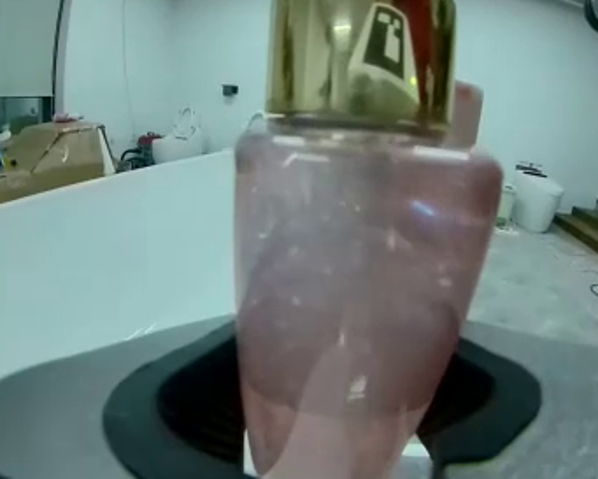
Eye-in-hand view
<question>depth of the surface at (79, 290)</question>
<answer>The surface at (79, 290) sits about 0.55 m away.</answer>
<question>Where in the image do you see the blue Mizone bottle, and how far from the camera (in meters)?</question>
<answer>This image doesn't seem to have a blue Mizone bottle in it.</answer>
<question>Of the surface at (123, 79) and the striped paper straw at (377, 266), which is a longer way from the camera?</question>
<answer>I can't tell, because I don't see any striped paper straw.</answer>
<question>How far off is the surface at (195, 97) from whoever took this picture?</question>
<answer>Its depth is about 3.20 m.</answer>
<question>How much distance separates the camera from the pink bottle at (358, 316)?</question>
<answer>The camera is 0.07 m from the pink bottle at (358, 316).</answer>
